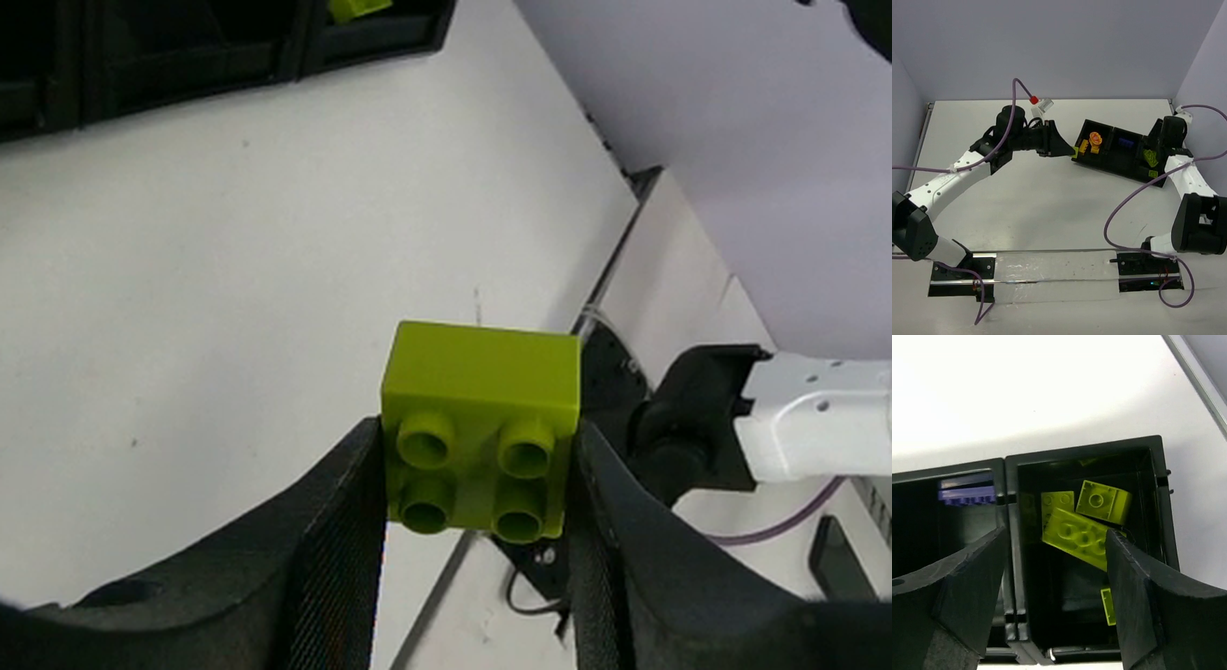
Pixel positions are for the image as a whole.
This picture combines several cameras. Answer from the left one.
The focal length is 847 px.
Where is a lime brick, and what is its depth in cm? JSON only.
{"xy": [481, 429], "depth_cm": 13.1}
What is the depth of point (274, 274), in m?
0.443
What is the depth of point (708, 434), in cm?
47.6
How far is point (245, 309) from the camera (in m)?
0.425
